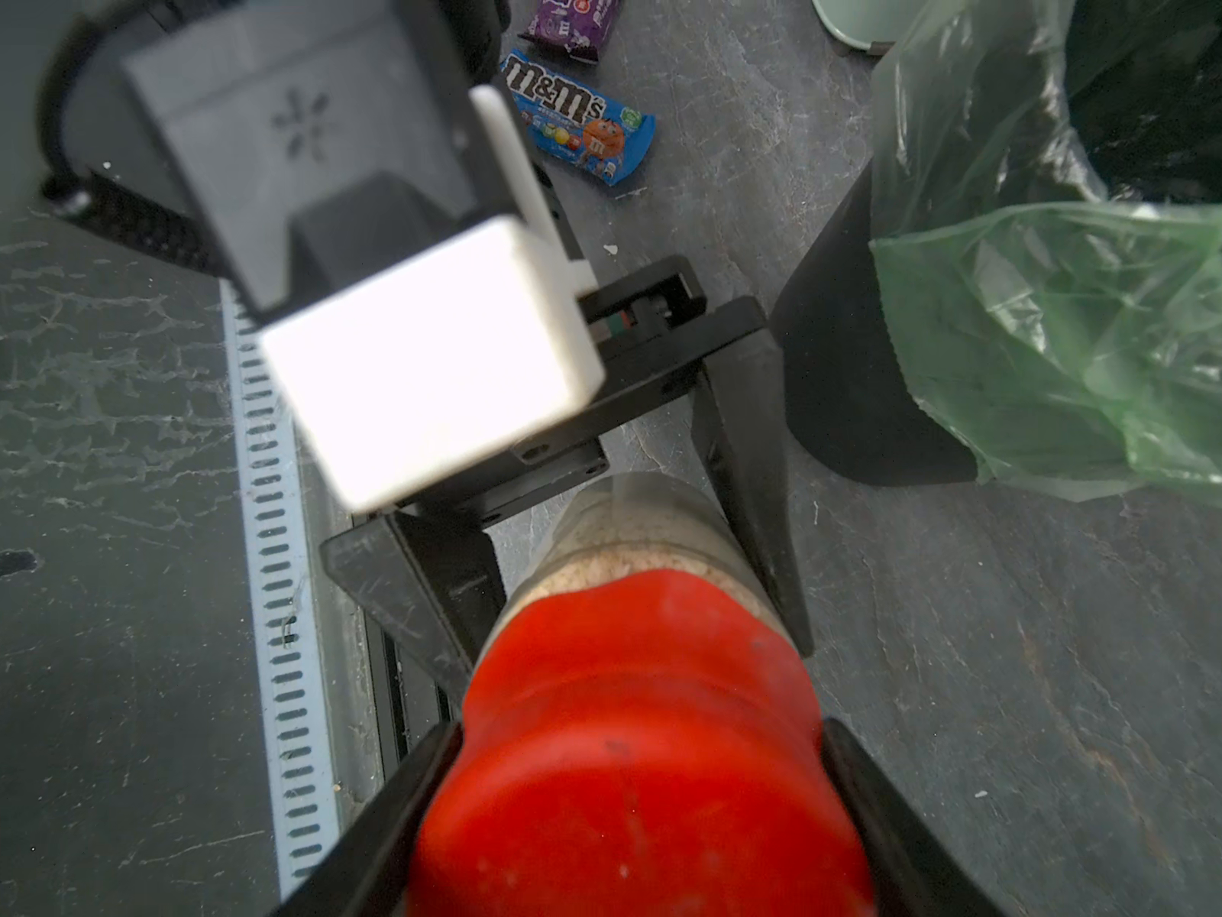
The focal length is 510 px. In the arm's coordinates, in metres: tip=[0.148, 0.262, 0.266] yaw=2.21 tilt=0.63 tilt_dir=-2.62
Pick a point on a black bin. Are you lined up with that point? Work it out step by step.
Black bin: at (849, 356)
Going straight down, the gripper lands at: (635, 749)
Gap right in the image ~ 0.118 m
Gap up in the image ~ 0.123 m
Image right, in the arm's axes = (cos(yaw), sin(yaw)) = (cos(2.21), sin(2.21)) = (-0.597, 0.803)
Image up, in the arm's axes = (-sin(yaw), cos(yaw)) = (-0.803, -0.597)
Move = gap right * image right + gap up * image up = 0.118 * (-0.597, 0.803) + 0.123 * (-0.803, -0.597) = (-0.169, 0.021) m
Target = tip + move = (0.148, 0.262) + (-0.169, 0.021) = (-0.021, 0.283) m
Length of the move = sqrt((-0.169)**2 + 0.021**2) = 0.170 m
Lined up (within 0.02 m)? 0.170 >= 0.02, so no
